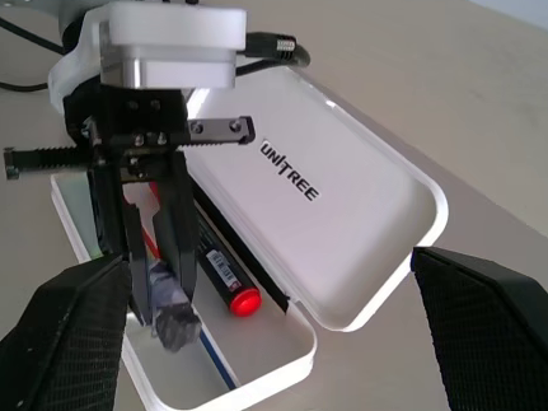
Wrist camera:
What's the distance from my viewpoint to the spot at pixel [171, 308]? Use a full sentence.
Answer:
The camera is separated from the spot at pixel [171, 308] by 22.5 centimeters.
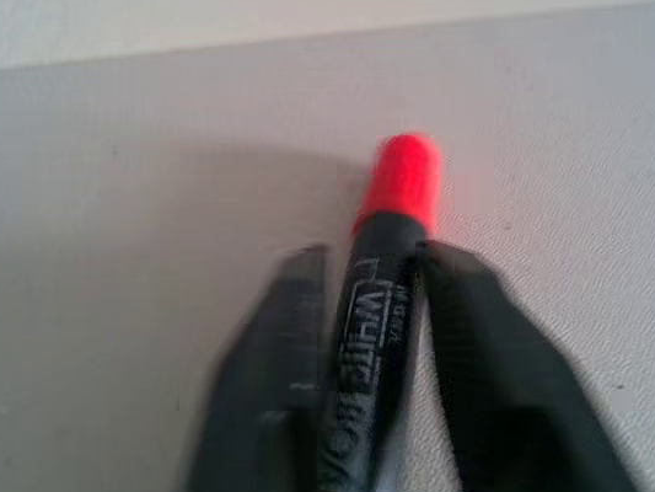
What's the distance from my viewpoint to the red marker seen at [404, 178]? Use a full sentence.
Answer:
The camera is separated from the red marker seen at [404, 178] by 11.6 centimeters.
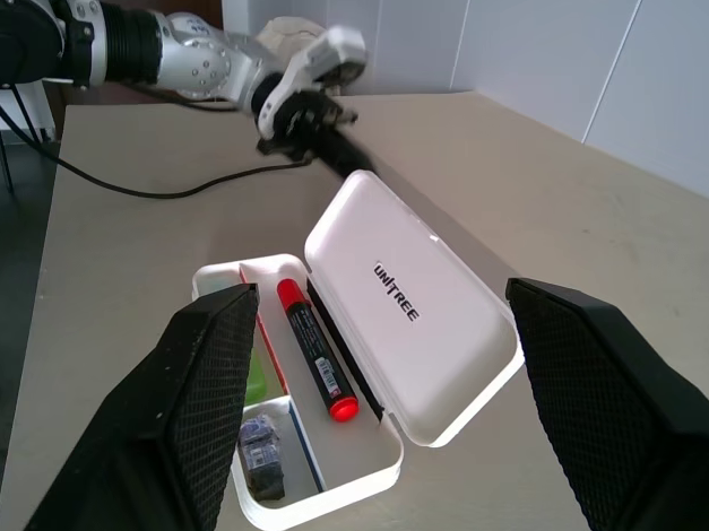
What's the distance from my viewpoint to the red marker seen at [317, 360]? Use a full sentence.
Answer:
The camera is separated from the red marker seen at [317, 360] by 28.9 centimeters.
